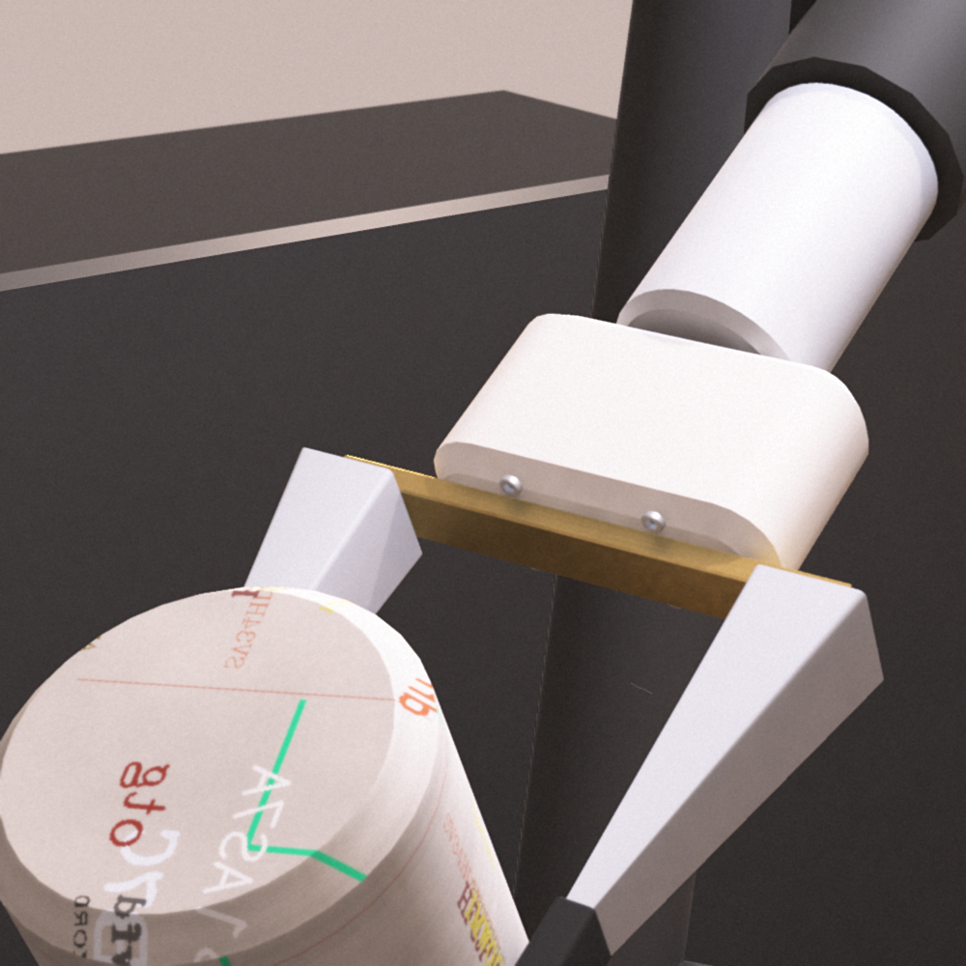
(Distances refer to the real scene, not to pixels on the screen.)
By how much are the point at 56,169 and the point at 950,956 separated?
4.498 meters

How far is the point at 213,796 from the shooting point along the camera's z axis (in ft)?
1.554

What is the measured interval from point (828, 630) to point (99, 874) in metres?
0.153

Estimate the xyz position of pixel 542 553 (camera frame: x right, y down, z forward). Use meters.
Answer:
(0.012, 0.015, 0.593)

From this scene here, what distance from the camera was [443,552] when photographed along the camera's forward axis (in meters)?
1.284

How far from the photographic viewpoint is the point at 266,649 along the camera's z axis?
495mm

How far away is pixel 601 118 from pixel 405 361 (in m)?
5.758

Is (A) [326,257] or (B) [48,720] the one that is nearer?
(B) [48,720]

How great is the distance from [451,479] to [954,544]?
3.416 feet

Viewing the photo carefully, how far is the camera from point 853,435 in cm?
58.9

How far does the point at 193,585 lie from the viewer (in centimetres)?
117.4

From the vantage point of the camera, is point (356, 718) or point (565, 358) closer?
point (356, 718)

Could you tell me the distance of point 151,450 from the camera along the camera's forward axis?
113.6 centimetres

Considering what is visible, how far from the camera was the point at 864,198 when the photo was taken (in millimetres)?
625

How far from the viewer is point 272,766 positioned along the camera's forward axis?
47.5 centimetres

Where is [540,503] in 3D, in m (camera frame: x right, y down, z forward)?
(0.012, 0.004, 0.591)

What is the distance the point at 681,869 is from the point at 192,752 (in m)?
0.104

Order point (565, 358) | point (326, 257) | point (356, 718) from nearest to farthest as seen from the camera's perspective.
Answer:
point (356, 718) < point (565, 358) < point (326, 257)

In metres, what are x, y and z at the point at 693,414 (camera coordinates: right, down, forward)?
(0.043, -0.014, 0.587)

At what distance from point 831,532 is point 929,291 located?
139 millimetres

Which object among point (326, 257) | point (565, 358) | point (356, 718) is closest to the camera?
point (356, 718)

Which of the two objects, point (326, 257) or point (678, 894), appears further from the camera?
point (326, 257)

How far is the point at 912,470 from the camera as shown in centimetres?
155.2
